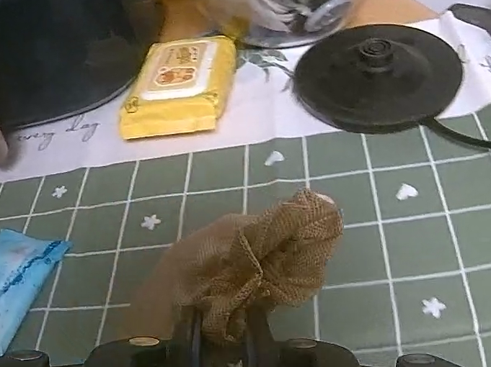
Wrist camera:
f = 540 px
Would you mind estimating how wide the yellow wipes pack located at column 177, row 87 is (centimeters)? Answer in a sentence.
The yellow wipes pack located at column 177, row 87 measures 9.4 centimeters across.
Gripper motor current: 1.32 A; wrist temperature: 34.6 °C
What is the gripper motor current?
The gripper motor current is 1.32 A.
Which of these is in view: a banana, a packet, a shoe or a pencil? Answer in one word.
Packet
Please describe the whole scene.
A crumpled brown woven item sits at the gripper on a green cloth with a white grid and small white hearts and flowers. Behind it are a yellow packet, a round black base with a cord, a large dark object and something clear and shiny. Part of a blue packet shows at the left edge.
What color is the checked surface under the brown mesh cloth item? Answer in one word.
Green
